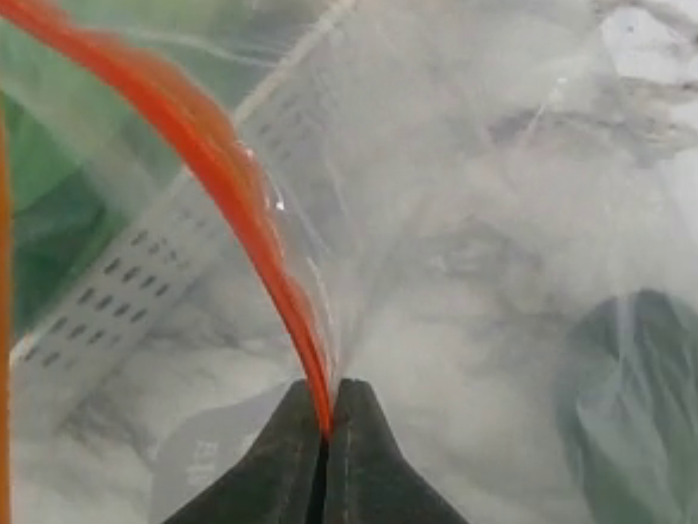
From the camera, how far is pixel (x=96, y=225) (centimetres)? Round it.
33
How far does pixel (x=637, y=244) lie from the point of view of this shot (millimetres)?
371
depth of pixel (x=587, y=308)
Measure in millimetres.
369
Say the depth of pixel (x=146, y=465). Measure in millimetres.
397
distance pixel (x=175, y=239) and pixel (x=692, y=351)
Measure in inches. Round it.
8
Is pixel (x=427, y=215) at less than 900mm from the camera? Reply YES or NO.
YES
